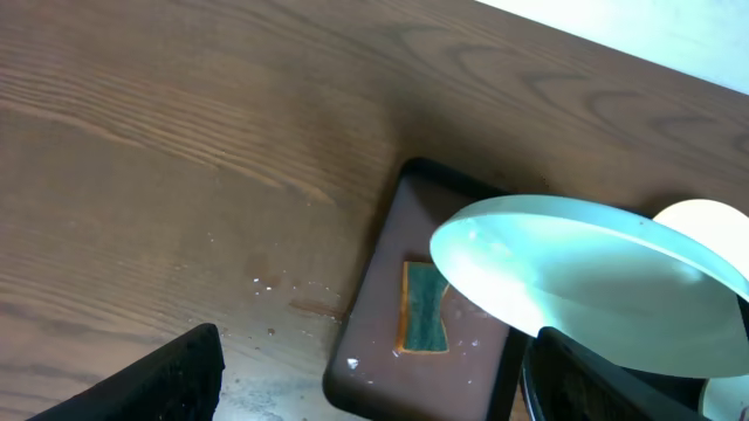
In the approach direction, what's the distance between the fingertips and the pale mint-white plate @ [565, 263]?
Around 5.1 inches.
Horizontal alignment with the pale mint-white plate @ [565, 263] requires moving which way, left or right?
Right.
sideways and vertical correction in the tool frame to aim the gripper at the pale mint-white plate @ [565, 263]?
Right by 4.7 inches / down by 2.5 inches.
